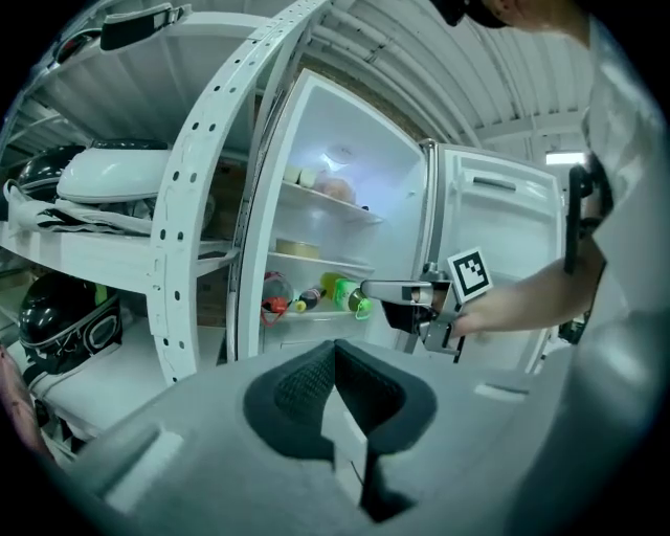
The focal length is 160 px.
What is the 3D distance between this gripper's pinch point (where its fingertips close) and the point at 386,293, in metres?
0.130

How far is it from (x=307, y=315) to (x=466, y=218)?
1.807ft

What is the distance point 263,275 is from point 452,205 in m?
0.519

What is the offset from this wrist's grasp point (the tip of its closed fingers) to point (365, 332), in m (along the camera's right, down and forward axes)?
(0.111, 0.215, 0.484)

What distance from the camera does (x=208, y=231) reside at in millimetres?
616

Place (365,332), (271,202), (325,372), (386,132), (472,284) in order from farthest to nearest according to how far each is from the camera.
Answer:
(365,332) > (386,132) > (271,202) > (472,284) > (325,372)

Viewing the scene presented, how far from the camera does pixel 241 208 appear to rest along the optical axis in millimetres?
637

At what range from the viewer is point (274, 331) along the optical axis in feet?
1.334

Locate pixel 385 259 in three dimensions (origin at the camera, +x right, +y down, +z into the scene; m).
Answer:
(0.184, -0.022, 0.569)

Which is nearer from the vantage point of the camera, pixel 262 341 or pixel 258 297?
pixel 258 297

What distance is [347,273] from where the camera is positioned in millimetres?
721

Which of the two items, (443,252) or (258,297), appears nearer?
(258,297)

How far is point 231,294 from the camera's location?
0.656 metres

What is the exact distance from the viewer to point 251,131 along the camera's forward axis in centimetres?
42.9

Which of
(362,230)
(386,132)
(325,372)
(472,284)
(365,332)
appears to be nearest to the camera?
(325,372)

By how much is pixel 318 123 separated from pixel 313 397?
0.588 meters

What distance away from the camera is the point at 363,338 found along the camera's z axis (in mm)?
597

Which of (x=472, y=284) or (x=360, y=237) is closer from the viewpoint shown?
(x=472, y=284)

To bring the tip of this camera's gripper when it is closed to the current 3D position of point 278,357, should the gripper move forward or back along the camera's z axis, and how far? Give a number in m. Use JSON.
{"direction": "back", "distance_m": 0.029}

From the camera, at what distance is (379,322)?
55.1 centimetres

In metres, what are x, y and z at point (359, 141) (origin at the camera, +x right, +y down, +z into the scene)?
(0.079, -0.410, 0.445)

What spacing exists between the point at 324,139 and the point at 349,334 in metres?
0.699

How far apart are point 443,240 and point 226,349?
3.005 ft

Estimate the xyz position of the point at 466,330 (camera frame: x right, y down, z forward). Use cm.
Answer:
(19.5, 9.8, 18.7)

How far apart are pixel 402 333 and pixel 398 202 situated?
45.7cm

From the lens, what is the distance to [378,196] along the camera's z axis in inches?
24.16

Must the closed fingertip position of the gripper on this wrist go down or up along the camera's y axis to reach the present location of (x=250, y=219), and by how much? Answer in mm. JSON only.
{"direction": "up", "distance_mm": 132}
